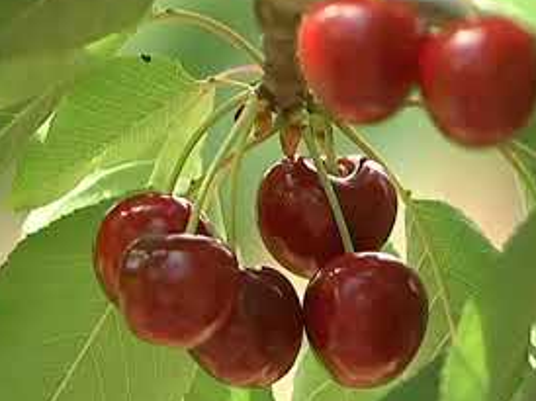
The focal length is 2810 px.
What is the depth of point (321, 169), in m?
0.484
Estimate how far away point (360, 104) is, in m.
0.375
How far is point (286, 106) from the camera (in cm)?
48.0
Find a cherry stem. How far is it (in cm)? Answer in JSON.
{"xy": [235, 178], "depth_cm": 48.5}
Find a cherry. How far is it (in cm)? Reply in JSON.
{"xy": [313, 216], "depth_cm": 48.5}
